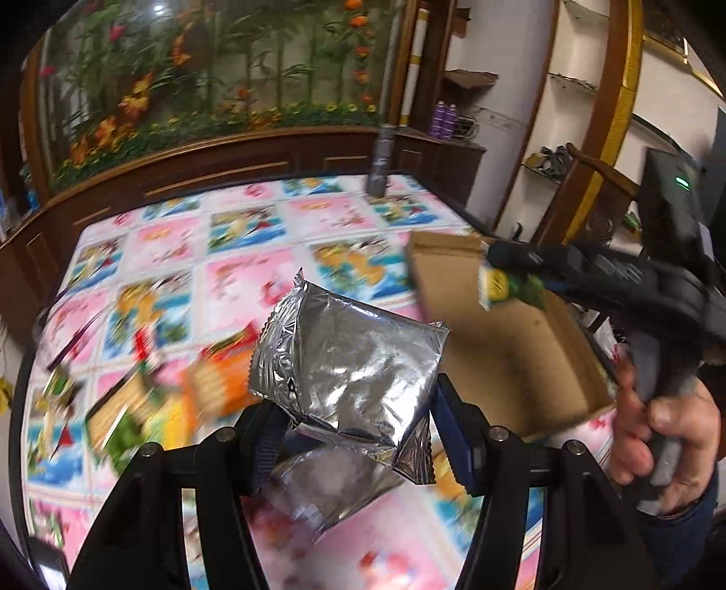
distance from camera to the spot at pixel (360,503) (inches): 6.1
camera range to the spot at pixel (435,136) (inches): 50.7
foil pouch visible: Yes.
